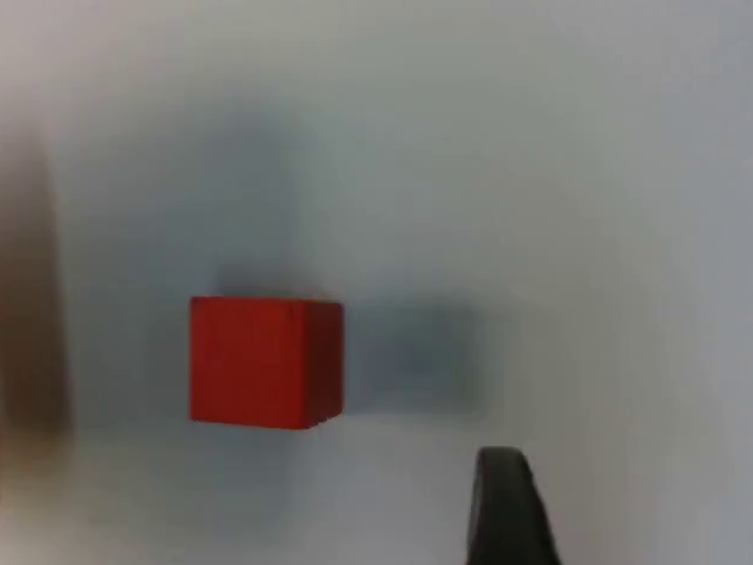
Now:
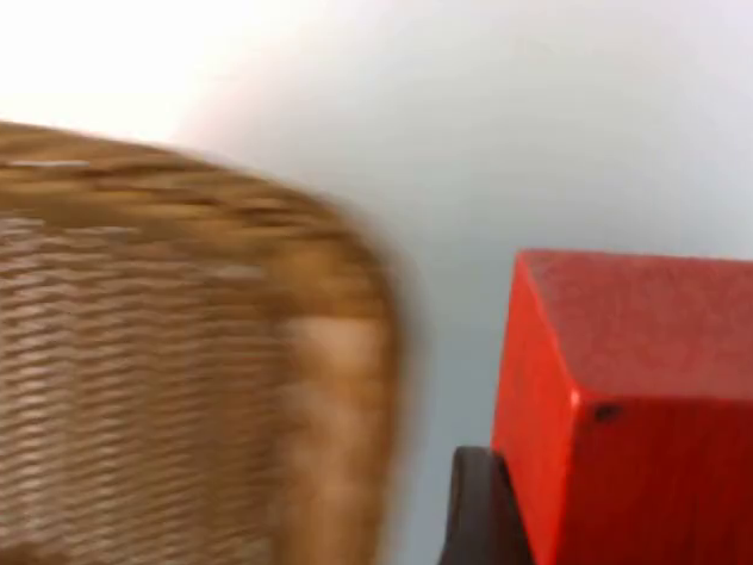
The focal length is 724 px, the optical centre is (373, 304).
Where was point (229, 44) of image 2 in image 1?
out of view
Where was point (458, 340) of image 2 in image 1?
[79, 209]
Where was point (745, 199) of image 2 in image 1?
[212, 58]
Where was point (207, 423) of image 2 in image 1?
out of view
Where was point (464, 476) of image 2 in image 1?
on the gripper
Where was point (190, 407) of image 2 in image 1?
out of view
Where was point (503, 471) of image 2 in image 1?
on the gripper
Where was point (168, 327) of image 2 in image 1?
out of view
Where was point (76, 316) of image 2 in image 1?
out of view
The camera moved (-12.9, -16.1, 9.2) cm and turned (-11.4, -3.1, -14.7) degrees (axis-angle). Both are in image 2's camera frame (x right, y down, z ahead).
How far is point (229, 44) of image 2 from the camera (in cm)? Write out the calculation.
Same point in image 1: out of view, so can't triangulate
Depth ≈ 26.3 cm
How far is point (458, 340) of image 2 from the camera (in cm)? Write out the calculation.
Same point in image 1: (79, 209)
Lens distortion: small
With the camera's turn undone = (79, 209) rotated by (11.4, 3.1, 14.7) degrees = (162, -10)
Disparity in y = -10 − 340 = -350 px
Pixels from centre = -10 − 304 = -314 px
Depth = (focal length × move down − pixels from centre × move ahead) ÷ disparity = (724 × (-16.1) − (-314) × 9.2) ÷ (-350) = (-11656.4 − (-2888.8)) ÷ (-350) = -8767.6 ÷ (-350) = 25.1 cm
